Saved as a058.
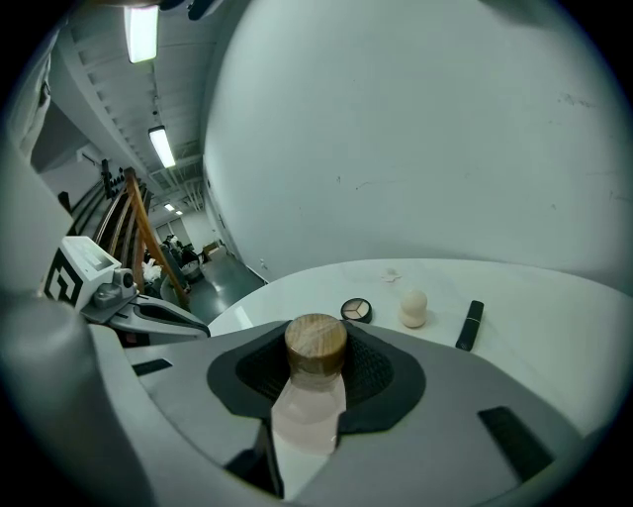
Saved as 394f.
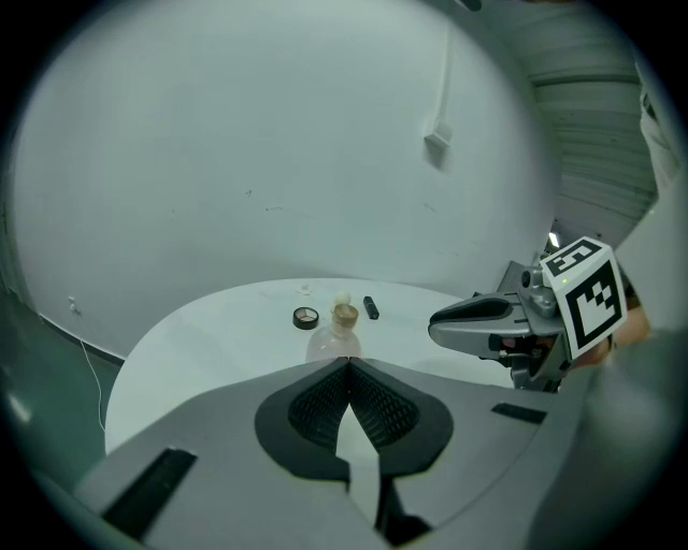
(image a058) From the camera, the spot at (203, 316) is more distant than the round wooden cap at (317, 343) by 184.5 cm.
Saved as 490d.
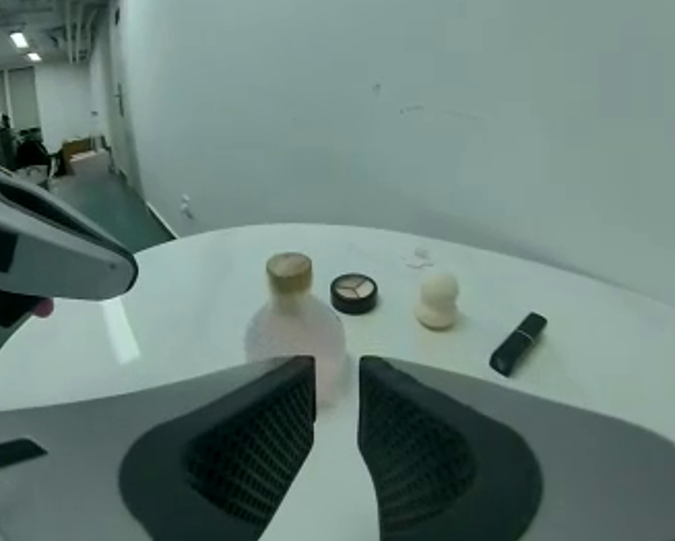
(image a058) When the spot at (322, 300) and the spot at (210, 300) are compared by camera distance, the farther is the spot at (210, 300).
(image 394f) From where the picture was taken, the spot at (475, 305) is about 16.1 cm away.
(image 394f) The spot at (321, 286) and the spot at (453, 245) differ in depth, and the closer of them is the spot at (321, 286).
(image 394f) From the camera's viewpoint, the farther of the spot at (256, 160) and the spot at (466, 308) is the spot at (256, 160).
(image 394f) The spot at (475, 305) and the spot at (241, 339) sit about 33.1 cm from each other.
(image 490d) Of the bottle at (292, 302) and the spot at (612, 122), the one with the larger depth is the spot at (612, 122).
